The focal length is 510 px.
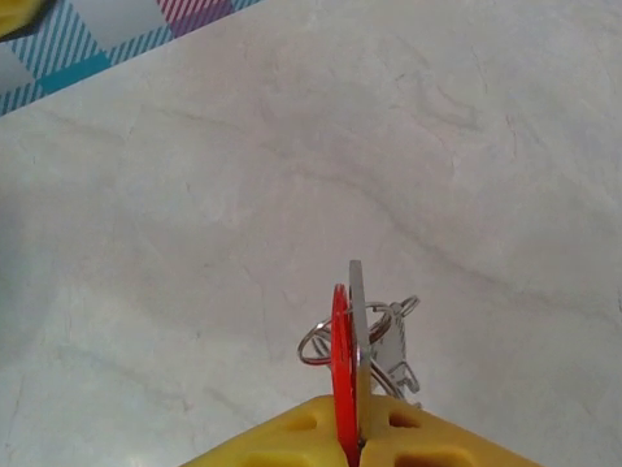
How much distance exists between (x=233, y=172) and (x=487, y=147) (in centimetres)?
22.9

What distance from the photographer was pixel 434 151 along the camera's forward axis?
17.38 inches

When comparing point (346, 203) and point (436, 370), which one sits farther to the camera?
point (346, 203)

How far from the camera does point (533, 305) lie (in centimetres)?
34.8

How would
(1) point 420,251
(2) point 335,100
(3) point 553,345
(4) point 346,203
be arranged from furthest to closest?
(2) point 335,100, (4) point 346,203, (1) point 420,251, (3) point 553,345

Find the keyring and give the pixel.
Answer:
(355,312)

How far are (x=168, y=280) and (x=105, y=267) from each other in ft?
0.20

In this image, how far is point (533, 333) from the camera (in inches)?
13.29

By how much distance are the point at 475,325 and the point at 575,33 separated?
0.33m

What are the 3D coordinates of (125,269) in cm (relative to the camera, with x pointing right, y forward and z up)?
(-15.6, 44.0, -3.1)

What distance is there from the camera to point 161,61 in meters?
0.59

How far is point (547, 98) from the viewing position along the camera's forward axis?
1.469 ft

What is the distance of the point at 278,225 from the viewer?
43.3cm

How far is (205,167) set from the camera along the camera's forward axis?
488mm

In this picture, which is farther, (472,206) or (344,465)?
(472,206)

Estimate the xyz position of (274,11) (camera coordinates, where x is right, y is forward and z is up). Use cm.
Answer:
(-4.2, 60.6, 26.2)

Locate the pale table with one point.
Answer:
[560, 156]

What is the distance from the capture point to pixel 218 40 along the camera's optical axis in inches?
23.37

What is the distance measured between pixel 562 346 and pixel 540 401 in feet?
0.13
